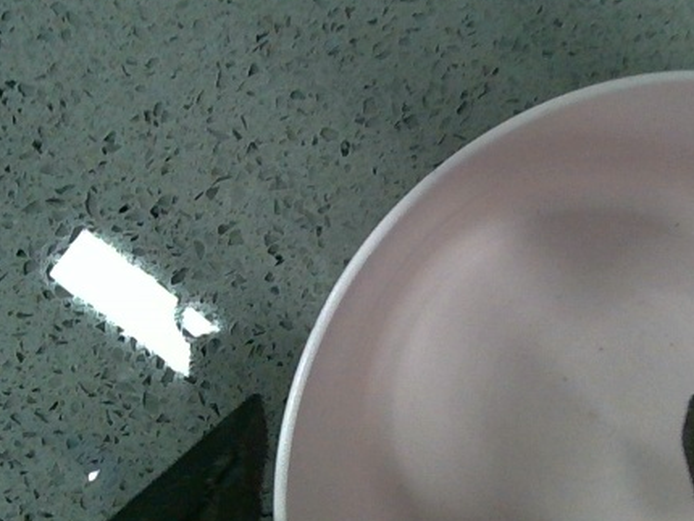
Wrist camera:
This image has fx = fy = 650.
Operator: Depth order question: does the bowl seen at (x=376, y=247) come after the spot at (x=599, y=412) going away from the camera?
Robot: no
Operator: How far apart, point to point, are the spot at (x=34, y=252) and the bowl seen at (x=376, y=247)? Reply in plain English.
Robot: Somewhere around 7.9 centimetres.
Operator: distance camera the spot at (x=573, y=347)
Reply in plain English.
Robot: It's roughly 12.8 centimetres from the lens.
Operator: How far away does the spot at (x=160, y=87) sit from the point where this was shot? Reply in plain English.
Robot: About 13.0 centimetres.
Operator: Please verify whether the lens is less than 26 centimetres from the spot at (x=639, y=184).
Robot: yes
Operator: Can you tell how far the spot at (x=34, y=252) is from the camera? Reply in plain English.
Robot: I'd say 13.1 centimetres.
